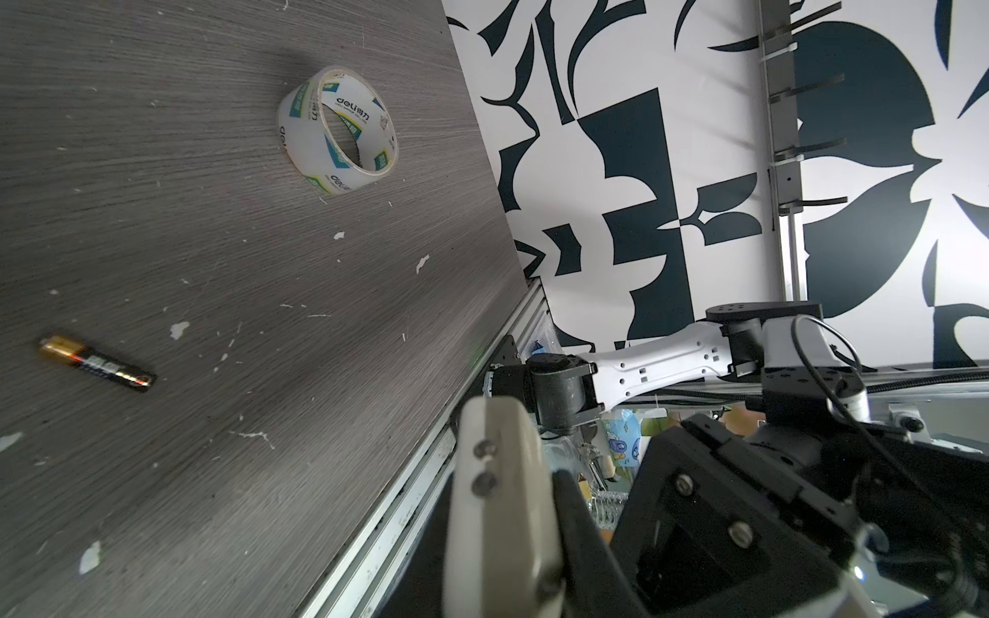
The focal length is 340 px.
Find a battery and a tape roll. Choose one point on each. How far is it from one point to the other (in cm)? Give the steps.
Battery: pixel (104, 370), depth ≈ 17.1 cm
Tape roll: pixel (338, 93), depth ≈ 31.0 cm
Offset across the image ≈ 21.0 cm
Depth offset = 31.0 − 17.1 = 13.9 cm
Straight-line distance = √(offset across the image² + depth offset²) = √(21.0² + 13.9²) = 25.2 cm
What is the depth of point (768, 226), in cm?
57.8
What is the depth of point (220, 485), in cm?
21.1
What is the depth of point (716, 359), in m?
0.437
